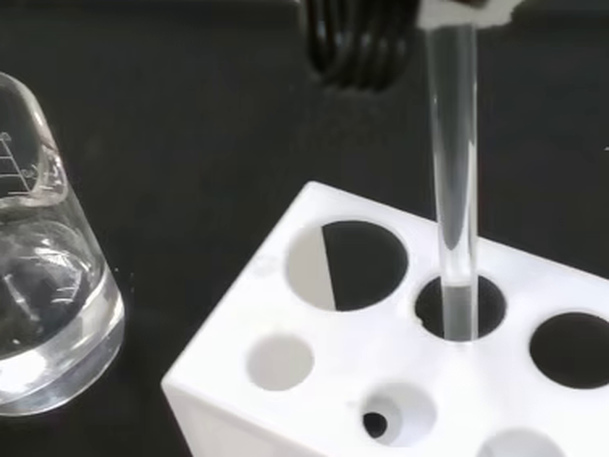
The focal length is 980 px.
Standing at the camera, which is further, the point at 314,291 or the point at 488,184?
the point at 488,184

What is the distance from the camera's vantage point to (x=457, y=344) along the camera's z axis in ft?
0.738

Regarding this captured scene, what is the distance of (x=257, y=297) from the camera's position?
0.790 feet

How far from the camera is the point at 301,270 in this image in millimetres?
254

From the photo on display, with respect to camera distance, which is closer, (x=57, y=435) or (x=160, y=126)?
(x=57, y=435)

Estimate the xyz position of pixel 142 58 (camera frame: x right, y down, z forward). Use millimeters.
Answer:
(-73, -77, 448)

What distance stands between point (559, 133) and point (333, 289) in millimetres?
164

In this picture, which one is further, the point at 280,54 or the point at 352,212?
the point at 280,54

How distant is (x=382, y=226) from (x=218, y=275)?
0.121m

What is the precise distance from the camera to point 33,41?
18.39 inches

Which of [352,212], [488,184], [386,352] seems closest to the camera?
[386,352]

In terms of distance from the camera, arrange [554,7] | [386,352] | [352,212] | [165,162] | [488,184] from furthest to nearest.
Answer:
[554,7]
[165,162]
[488,184]
[352,212]
[386,352]

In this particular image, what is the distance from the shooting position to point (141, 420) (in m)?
0.326

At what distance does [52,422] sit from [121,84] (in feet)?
0.554

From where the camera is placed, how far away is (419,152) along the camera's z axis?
390 mm

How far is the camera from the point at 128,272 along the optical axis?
36.8 cm

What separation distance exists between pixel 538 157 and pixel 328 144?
0.082m

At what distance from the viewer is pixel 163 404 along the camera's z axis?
0.329 meters

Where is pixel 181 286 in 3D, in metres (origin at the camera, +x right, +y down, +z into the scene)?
(-0.045, 0.021, 0.361)

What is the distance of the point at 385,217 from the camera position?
0.835 ft

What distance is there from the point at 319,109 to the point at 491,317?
193 mm

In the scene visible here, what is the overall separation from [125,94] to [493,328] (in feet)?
0.817

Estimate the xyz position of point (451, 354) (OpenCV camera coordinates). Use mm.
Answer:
(33, 29, 223)
